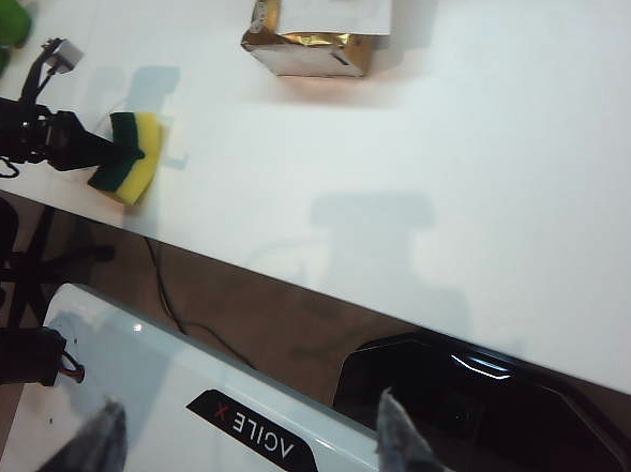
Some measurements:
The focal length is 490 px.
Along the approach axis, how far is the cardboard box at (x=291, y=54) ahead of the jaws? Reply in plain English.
Along the tool axis, the cardboard box at (x=291, y=54) sits beyond the tool tip by 13.2in.
